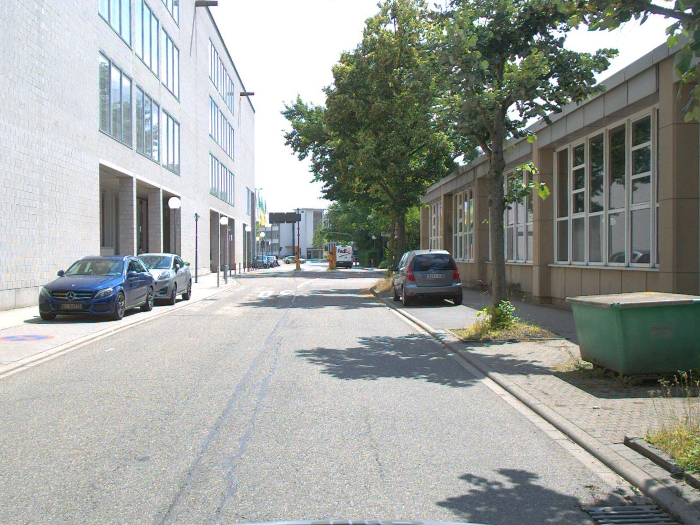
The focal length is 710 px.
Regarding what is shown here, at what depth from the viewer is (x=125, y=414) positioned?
6.83 metres

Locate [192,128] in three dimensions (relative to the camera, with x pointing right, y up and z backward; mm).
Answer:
(-10376, 8445, -46301)

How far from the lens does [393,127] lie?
25942 mm

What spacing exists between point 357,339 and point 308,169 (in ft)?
175

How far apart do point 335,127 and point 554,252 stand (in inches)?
397

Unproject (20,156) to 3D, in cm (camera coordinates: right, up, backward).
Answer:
(-915, 280, -1937)

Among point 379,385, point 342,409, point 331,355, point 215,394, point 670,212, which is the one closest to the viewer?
point 342,409

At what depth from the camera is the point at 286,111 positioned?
5697 centimetres

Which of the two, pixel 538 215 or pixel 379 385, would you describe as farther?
pixel 538 215

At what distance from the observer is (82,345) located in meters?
12.3

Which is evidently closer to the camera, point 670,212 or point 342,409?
point 342,409

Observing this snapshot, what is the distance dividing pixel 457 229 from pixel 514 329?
21.9 metres

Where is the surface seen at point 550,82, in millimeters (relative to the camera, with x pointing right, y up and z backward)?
(3175, 2713, -11272)

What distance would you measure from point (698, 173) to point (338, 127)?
16.1m

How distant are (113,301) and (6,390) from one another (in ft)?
25.6

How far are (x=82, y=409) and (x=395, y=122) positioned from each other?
19.9 metres

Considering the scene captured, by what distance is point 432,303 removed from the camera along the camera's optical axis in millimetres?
21579

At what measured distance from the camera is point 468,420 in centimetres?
676

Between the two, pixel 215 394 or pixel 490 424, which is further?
pixel 215 394

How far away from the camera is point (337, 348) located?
11599mm

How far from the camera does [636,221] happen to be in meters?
15.4

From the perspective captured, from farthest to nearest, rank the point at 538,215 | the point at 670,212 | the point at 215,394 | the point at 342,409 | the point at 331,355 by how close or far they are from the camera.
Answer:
the point at 538,215 → the point at 670,212 → the point at 331,355 → the point at 215,394 → the point at 342,409

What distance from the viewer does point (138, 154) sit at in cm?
3213
